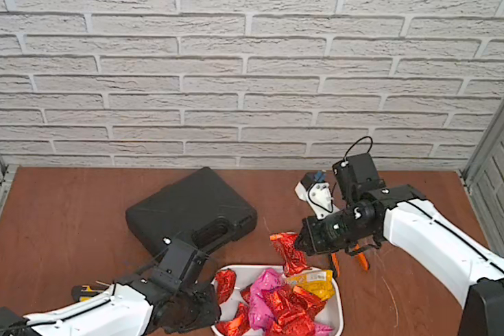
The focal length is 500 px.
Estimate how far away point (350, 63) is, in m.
1.05
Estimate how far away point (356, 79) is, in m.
1.07
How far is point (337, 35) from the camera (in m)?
1.00
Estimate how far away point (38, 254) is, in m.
1.07
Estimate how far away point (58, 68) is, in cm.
105.6
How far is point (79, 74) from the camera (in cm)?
106.4
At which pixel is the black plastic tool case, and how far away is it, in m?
(187, 206), 1.104 m
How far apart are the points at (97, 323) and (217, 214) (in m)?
0.55
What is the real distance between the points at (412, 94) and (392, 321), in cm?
50.3
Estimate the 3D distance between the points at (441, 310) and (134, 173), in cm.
75.5
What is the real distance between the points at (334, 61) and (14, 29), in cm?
65.2
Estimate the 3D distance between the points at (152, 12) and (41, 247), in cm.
54.7
